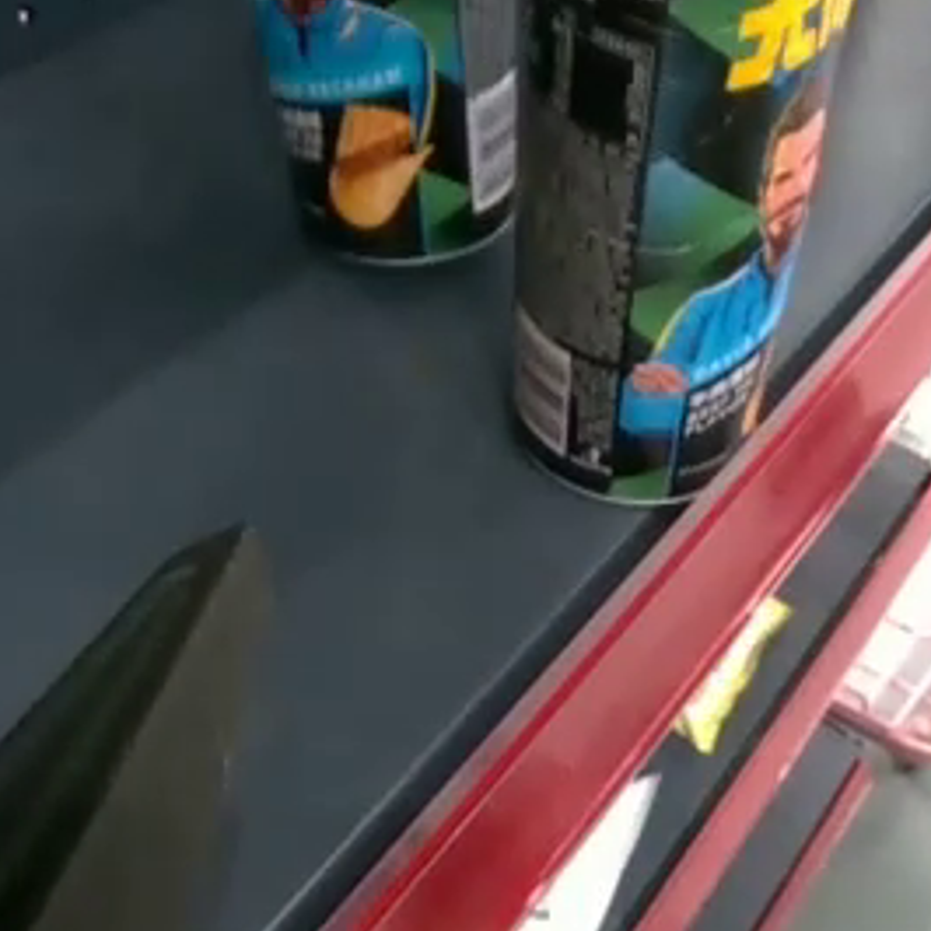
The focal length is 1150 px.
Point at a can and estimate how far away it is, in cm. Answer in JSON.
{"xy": [677, 57], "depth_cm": 21.3}
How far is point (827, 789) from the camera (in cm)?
122.8
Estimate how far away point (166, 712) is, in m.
0.098
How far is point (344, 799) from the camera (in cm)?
23.9
